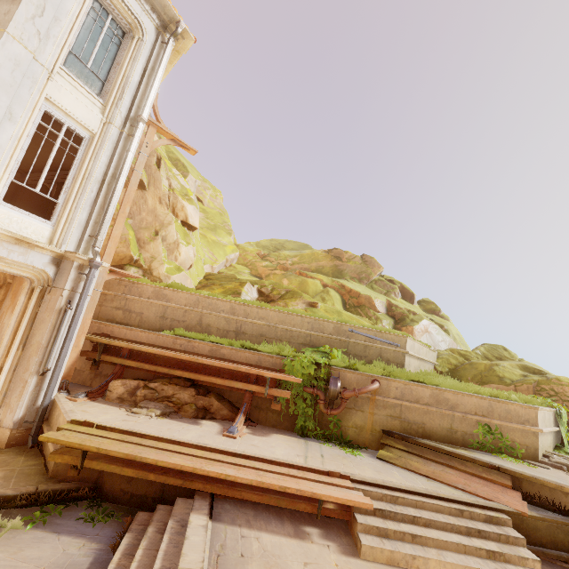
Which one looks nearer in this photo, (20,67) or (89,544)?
(89,544)

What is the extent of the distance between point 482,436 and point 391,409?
2.41 m

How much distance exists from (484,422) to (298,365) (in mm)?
5246

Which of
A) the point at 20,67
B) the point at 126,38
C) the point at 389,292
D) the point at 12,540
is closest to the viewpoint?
the point at 12,540

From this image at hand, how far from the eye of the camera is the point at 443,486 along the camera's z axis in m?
6.00

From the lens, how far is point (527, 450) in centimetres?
748

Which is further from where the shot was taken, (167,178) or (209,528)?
(167,178)

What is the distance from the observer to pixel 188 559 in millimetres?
3596

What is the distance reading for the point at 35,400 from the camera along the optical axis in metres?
6.64

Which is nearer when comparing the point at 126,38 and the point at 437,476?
the point at 437,476

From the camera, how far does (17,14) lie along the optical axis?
6020 millimetres

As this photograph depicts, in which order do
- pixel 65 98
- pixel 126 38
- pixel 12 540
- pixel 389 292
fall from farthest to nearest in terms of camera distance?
pixel 389 292 → pixel 126 38 → pixel 65 98 → pixel 12 540

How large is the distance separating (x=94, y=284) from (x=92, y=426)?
12.2ft

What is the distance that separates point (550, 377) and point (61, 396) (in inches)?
645

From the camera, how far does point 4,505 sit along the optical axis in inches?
183

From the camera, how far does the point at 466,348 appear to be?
767 inches

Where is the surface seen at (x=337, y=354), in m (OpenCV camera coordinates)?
(1.78, 2.35, 9.59)

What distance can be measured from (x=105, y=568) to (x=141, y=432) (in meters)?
2.04

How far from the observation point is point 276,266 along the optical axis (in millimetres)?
21672

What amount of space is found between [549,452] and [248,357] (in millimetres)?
8815

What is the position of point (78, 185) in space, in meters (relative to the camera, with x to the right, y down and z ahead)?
(-5.43, -2.62, 7.51)

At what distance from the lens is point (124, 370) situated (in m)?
8.73

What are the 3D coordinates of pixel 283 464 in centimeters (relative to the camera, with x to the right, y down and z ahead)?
(-3, 350, 552)
